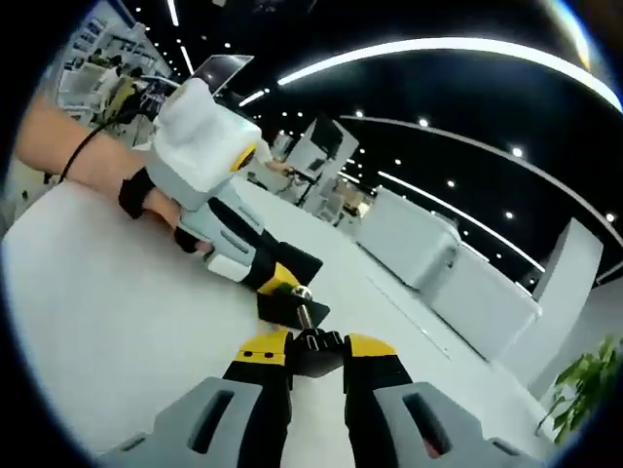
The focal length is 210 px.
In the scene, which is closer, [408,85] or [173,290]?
[173,290]

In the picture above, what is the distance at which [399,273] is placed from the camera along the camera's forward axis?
74.2 centimetres

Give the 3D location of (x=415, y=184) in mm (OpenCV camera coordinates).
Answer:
(2331, -1252, 4621)

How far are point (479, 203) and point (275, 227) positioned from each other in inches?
189.39

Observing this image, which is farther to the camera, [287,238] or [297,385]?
[287,238]

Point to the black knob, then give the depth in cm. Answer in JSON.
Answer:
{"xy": [316, 343], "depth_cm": 10.3}

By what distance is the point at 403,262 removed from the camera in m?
0.738

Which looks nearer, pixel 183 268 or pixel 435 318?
pixel 183 268

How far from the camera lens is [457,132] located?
245.0cm

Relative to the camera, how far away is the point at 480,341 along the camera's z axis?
442mm

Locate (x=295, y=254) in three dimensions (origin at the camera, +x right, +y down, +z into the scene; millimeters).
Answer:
(-24, 18, 190)

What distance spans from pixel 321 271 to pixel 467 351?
1.615 feet

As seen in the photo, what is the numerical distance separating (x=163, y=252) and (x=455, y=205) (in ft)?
17.845

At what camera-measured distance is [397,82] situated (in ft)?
7.745

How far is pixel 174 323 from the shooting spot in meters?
0.091

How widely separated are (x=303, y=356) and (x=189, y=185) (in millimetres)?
122

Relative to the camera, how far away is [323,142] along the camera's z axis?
1.970m

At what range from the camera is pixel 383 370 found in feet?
0.231
